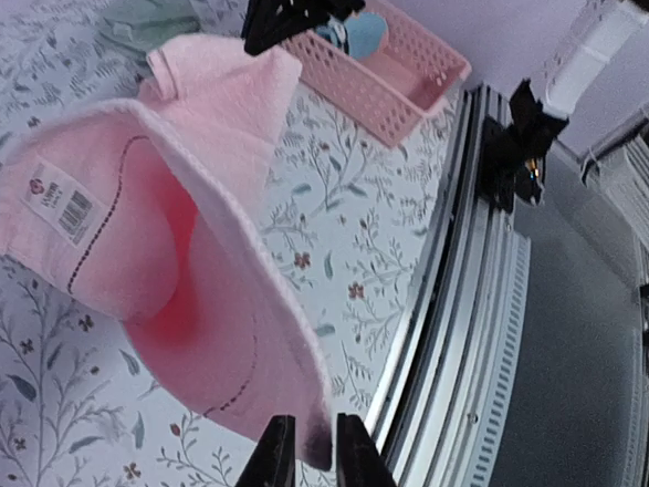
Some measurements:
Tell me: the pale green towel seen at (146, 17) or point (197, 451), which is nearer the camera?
point (197, 451)
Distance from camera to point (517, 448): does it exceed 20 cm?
yep
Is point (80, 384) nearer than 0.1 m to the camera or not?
nope
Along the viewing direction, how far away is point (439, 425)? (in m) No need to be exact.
0.35 m
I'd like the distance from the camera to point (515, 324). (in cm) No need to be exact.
44 cm
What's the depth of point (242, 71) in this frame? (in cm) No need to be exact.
35 cm
